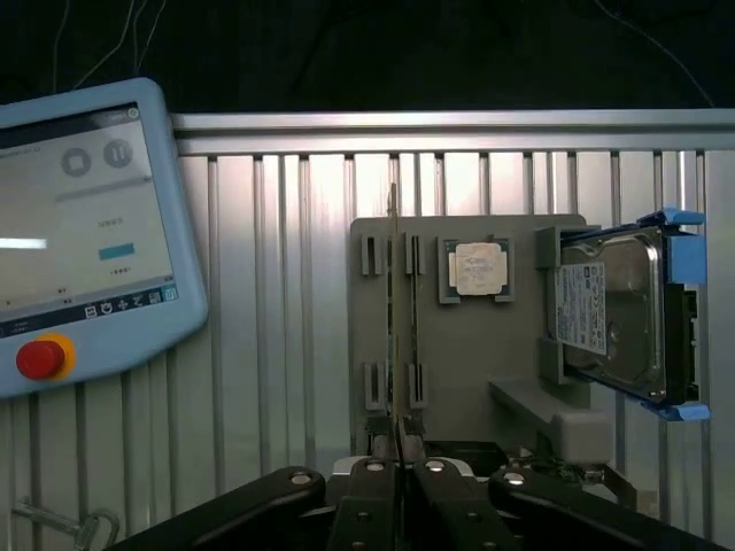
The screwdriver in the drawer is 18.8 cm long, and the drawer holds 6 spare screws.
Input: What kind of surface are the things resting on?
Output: They are on a silver metal table with long grooves running along it.
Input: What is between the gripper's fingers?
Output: A thin, flat piece seen edge-on is between the gripper's fingers.
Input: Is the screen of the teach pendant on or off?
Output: On
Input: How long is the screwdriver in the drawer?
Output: The screwdriver in the drawer is 18.8 cm long.
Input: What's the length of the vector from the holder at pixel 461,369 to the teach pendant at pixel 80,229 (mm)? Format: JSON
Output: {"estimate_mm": 334}
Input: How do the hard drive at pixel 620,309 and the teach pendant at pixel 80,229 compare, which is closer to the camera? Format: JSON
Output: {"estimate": "hard drive"}
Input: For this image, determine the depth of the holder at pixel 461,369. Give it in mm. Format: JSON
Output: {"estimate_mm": 390}
